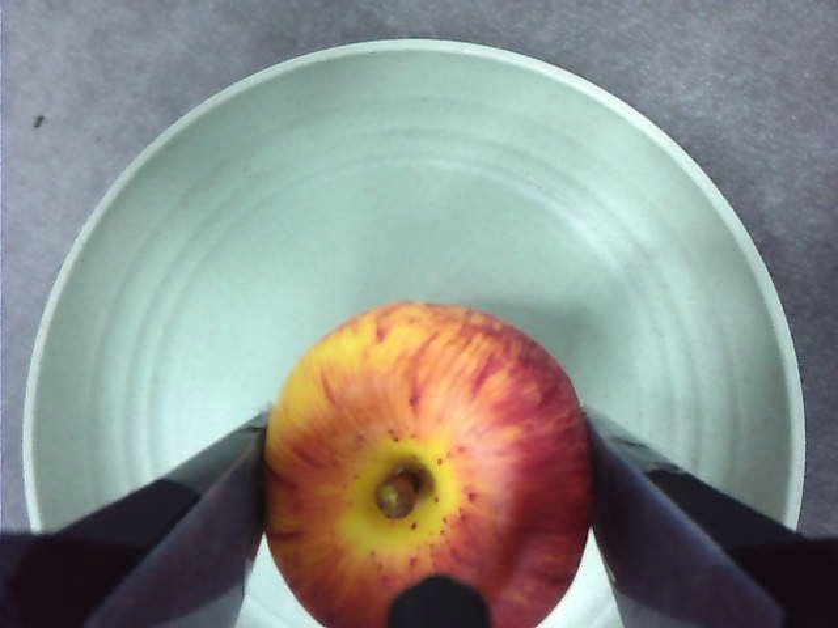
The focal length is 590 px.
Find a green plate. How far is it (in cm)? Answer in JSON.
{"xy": [394, 172], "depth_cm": 18.3}
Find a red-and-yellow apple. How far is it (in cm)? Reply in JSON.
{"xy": [426, 446], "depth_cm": 10.5}
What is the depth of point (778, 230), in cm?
16.7
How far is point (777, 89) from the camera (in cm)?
17.1
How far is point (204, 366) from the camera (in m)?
0.18
